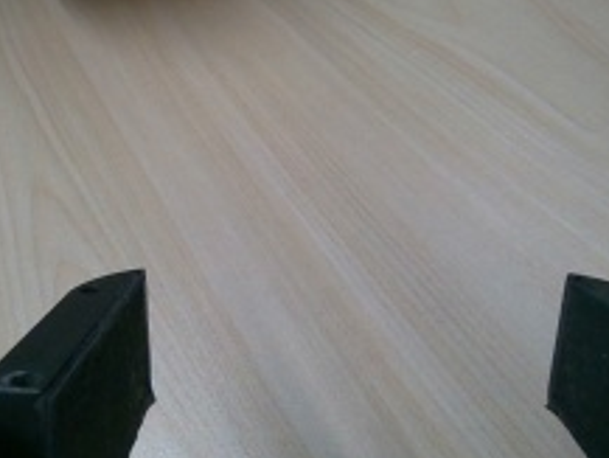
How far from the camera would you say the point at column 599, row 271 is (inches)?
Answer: Roughly 6.4 in
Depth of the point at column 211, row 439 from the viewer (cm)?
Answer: Roughly 15.0 cm
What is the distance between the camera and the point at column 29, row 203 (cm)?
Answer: Roughly 21.6 cm
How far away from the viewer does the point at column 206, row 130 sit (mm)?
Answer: Roughly 224 mm
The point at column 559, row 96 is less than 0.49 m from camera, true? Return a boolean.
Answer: True
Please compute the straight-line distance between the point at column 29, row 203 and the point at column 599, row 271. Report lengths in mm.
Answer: Roughly 186 mm
